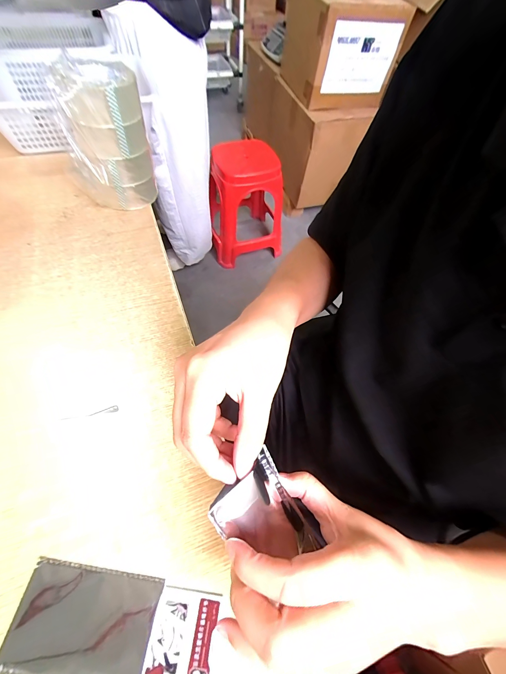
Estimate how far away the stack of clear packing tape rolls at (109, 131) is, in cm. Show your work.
Endpoints: (87, 58), (117, 210)
Real size ≈ 25.5 cm
Size in the image = √((117 - 87)² + (210 - 58)²) = 155 px
Focal length ≈ 280 px
Depth = focal length · real size / size in the image = 280 · 25.5 / 155 = 46.1 cm
